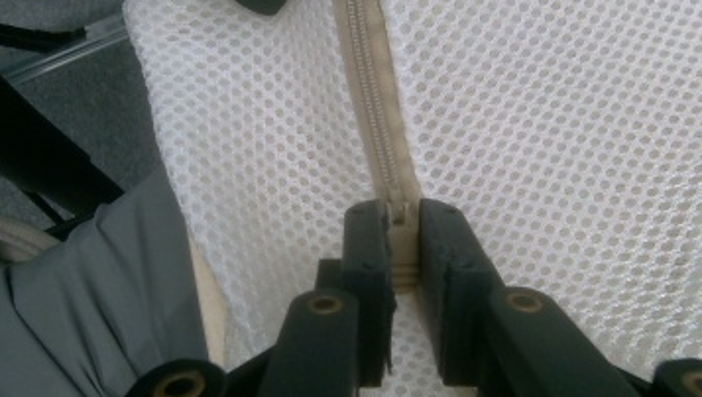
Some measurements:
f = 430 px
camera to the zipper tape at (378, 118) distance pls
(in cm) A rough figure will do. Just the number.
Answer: 11
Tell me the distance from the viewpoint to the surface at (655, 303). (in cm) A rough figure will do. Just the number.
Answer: 9
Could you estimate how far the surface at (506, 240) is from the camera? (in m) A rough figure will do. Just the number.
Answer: 0.10
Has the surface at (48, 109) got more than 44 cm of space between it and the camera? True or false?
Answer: True.
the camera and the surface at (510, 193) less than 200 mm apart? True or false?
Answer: True.
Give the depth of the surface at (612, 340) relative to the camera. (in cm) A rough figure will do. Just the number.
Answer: 9
